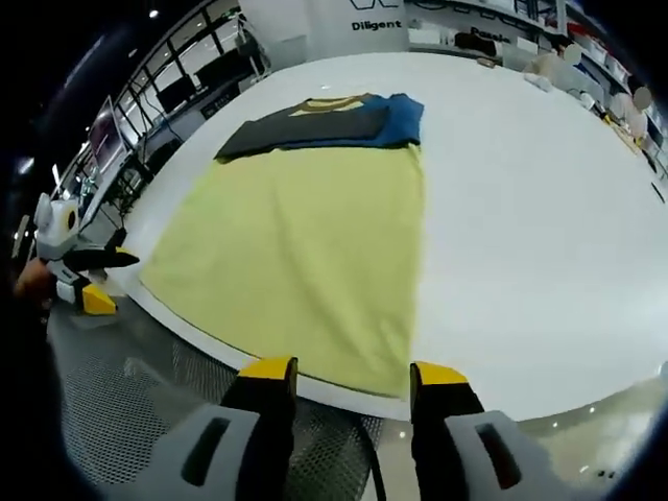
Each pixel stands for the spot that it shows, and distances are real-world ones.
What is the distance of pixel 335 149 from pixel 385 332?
0.711 feet

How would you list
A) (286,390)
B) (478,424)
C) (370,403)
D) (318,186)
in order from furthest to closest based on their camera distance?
(318,186) → (370,403) → (286,390) → (478,424)

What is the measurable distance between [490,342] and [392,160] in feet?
0.646

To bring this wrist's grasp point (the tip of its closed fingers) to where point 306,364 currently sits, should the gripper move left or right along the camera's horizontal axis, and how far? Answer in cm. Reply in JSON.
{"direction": "left", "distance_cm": 3.9}

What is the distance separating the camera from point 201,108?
1340 mm

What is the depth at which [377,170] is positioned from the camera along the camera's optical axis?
21.3 cm

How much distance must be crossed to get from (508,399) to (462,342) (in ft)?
0.190

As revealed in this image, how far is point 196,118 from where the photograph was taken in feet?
4.546

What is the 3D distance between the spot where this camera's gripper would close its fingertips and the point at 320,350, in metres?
0.033

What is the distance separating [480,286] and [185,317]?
10.55 inches

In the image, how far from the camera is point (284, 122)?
0.322m

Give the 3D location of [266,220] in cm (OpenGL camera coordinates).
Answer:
(-8.1, 4.2, -21.0)

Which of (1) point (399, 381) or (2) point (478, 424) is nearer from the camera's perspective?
(2) point (478, 424)

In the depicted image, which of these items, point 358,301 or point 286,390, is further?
point 358,301

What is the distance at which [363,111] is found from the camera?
0.283 m

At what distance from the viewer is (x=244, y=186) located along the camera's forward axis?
9.88 inches

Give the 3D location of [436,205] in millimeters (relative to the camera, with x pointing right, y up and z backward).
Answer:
(79, 50, -179)

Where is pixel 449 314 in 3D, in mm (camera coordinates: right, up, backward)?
(69, -36, -135)

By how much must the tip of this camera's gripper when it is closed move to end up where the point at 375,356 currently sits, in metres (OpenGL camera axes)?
(0.007, -0.006, -0.005)

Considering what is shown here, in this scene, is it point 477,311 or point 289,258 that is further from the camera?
point 289,258

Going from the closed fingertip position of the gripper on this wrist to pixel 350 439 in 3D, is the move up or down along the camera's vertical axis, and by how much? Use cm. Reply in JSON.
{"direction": "down", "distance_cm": 5.8}

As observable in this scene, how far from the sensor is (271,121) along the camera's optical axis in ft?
1.124

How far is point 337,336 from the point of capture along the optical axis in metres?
0.144

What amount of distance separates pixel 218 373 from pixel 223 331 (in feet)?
0.124

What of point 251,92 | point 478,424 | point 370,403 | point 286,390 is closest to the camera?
point 478,424

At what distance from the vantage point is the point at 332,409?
0.397 ft
